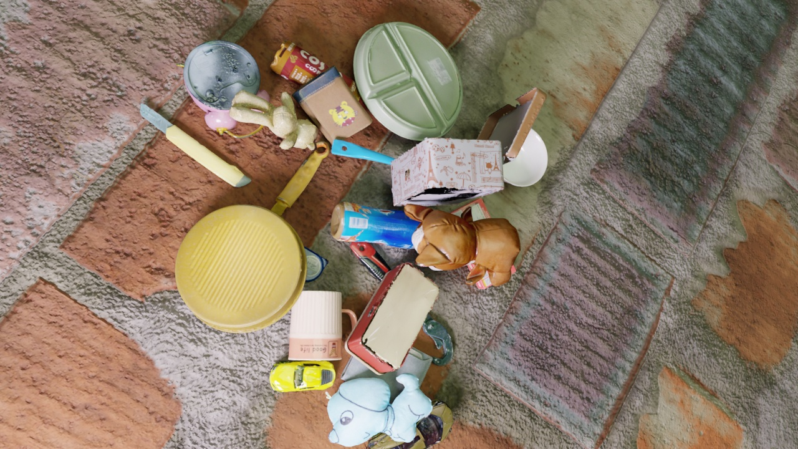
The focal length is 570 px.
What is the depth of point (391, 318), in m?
0.882
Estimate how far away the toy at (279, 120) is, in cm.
92.1
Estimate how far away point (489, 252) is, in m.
1.040
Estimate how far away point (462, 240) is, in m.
0.885
